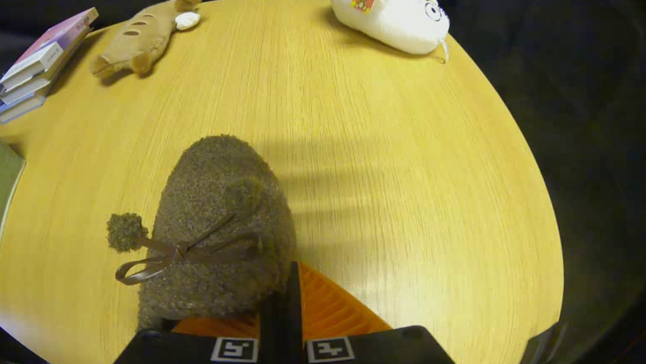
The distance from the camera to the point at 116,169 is 9.1in.
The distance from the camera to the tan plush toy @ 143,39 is 11.4in.
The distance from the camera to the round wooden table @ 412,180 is 9.5in.
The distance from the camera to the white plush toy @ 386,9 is 10.4in.
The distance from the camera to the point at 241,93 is 11.4in.
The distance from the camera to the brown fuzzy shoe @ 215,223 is 5.0in.
